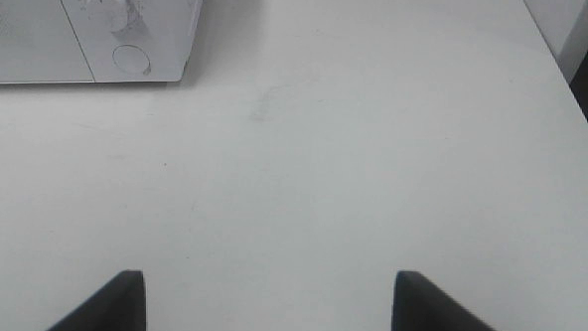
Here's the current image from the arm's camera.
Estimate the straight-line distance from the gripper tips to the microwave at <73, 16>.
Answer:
Around 16.9in to the microwave at <73, 16>.
